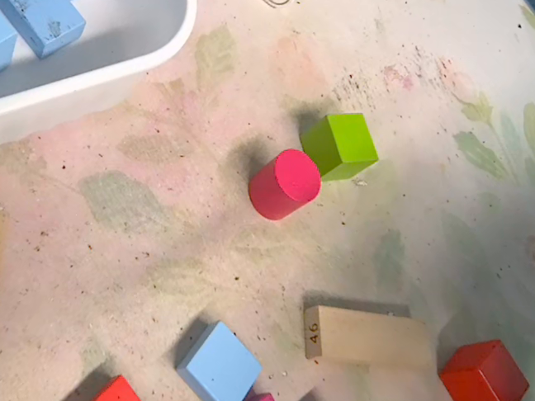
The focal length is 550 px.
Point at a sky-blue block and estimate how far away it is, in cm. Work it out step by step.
Location: (221, 367)
Edge pixels: (195, 341), (245, 397)
Size in pixels = sqrt((245 - 195)^2 + (397 - 341)^2) = 75 px
Physical size ≈ 3.3 cm
Depth = focal length * physical size / size in pixels = 550 * 3.3 / 75 = 24.2 cm
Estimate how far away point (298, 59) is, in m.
0.385
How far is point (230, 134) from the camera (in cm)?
33.4
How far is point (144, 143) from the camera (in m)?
0.306
